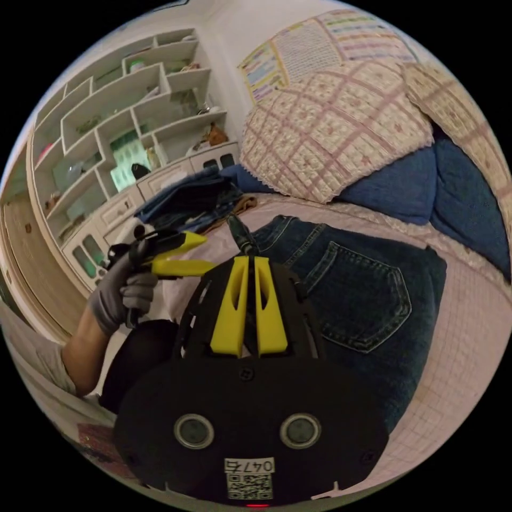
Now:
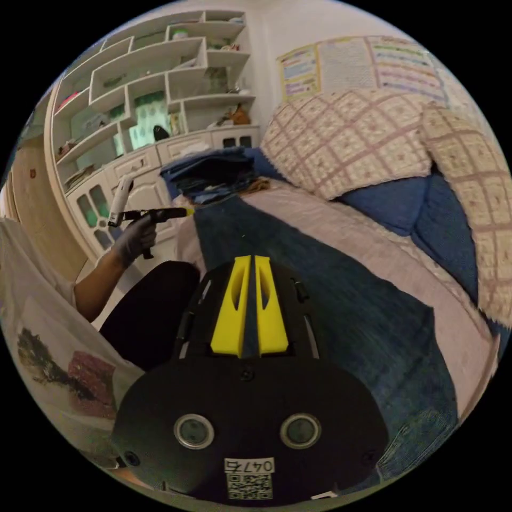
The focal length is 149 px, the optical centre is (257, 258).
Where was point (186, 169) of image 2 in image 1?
[159, 206]
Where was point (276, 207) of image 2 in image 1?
hidden
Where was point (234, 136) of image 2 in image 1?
[215, 158]
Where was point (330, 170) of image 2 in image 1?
[320, 166]
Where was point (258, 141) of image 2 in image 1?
[238, 156]
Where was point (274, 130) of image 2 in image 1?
[250, 139]
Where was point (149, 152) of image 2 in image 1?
[131, 192]
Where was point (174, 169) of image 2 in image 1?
[148, 208]
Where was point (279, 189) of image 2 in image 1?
[267, 203]
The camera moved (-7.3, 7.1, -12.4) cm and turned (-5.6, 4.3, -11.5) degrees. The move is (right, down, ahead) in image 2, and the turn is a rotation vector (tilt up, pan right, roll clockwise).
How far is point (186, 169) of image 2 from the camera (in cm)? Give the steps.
In image 1: (159, 206)
Lens distortion: too large to triangulate
Depth ≈ 66.5 cm
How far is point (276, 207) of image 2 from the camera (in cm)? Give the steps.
In image 1: hidden, so can't triangulate
Depth ≈ 71.0 cm
